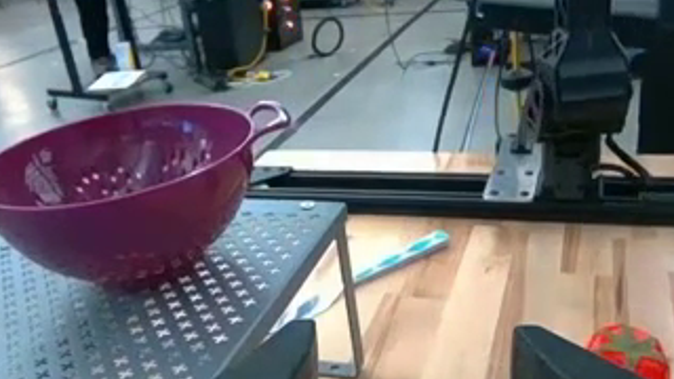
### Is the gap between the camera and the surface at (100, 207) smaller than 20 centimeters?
no

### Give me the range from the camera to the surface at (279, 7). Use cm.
461.7 centimeters

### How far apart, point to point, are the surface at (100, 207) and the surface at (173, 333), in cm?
7.1 centimeters

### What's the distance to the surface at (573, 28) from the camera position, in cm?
58.7 centimeters

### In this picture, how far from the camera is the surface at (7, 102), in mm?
4498 millimeters

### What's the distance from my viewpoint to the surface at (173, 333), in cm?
33.1 centimeters

